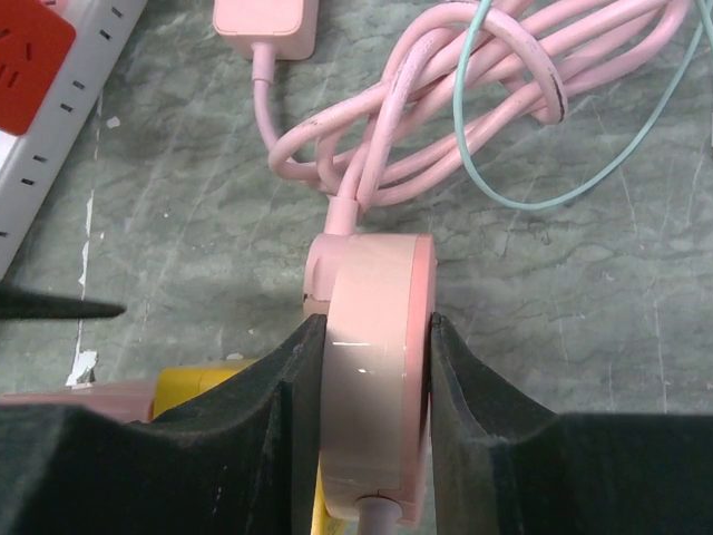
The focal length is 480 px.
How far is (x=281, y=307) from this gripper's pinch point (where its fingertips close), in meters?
0.102

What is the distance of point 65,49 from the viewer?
23.9 cm

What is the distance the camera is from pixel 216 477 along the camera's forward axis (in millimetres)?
58

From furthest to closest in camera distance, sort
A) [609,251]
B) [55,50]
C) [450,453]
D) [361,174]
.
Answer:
[55,50]
[609,251]
[361,174]
[450,453]

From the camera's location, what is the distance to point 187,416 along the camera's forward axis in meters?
0.076

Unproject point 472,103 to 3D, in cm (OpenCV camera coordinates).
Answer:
(5.7, -8.1, 23.3)

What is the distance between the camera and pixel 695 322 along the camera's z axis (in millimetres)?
205

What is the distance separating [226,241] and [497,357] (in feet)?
0.475

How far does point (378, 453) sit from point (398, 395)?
0.053ft

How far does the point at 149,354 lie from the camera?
25.2cm

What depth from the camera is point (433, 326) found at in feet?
0.440

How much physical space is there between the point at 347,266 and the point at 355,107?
0.205 ft

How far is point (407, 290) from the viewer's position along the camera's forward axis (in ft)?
0.443

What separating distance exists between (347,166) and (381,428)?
0.114m

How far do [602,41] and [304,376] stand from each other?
6.07 inches

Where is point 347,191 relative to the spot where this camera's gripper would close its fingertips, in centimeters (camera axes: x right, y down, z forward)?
(-1.0, -4.7, 3.6)

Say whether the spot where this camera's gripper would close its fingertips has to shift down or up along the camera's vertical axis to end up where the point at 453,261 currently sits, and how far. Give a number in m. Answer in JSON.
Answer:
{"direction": "up", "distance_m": 0.021}

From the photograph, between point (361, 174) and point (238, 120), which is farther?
point (238, 120)

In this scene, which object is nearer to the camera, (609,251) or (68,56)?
(609,251)

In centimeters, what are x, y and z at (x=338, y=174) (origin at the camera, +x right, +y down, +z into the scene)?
(-0.7, -3.8, 20.0)

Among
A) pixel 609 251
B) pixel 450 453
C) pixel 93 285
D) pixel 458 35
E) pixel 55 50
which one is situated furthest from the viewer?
pixel 93 285

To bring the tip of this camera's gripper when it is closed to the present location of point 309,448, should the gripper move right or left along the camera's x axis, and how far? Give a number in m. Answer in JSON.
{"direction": "left", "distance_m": 0.018}

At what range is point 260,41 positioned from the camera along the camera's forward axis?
235 mm

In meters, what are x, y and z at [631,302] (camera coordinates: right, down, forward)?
(0.126, 0.016, 0.211)

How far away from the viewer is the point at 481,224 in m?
0.227

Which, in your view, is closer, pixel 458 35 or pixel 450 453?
pixel 450 453

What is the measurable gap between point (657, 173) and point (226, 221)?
21.1 centimetres
